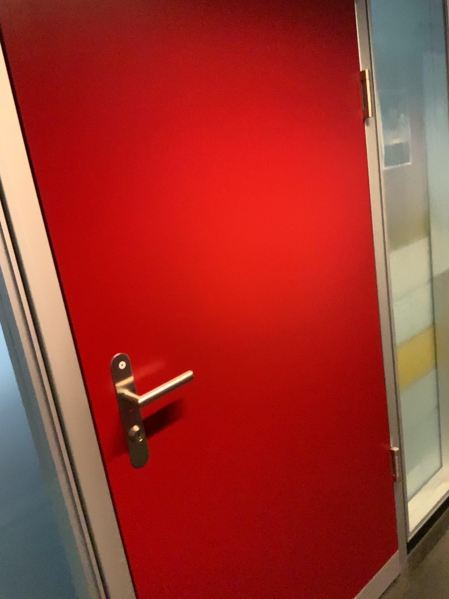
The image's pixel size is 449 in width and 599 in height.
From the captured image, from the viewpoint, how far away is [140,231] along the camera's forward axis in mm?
943

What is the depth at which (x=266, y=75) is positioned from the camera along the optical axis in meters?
1.12

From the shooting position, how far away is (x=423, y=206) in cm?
186

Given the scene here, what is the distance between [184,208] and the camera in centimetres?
101

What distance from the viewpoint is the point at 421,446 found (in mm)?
1985

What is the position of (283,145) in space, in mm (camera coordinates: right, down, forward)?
(140, -347, 1180)

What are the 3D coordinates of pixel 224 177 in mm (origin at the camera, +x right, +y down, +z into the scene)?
(2, -245, 1070)

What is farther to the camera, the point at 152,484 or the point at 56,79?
the point at 152,484

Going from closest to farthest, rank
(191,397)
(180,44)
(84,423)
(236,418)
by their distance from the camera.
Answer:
(84,423) → (180,44) → (191,397) → (236,418)

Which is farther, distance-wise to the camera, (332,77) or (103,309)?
(332,77)

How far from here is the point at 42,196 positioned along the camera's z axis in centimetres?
81

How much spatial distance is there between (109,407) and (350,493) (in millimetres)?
911

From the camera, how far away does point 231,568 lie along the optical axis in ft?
3.90

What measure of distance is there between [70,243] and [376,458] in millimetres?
1215

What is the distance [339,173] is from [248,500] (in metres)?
0.86

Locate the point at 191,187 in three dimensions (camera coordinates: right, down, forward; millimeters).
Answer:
(-64, -214, 1016)

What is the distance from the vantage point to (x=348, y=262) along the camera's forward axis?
140 centimetres

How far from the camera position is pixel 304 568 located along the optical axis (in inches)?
54.4

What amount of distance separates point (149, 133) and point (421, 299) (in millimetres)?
1316

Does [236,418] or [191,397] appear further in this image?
[236,418]

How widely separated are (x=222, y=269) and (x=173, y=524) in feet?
1.80

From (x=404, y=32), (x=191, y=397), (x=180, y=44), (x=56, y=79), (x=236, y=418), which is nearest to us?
(x=56, y=79)

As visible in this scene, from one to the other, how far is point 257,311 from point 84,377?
44 centimetres
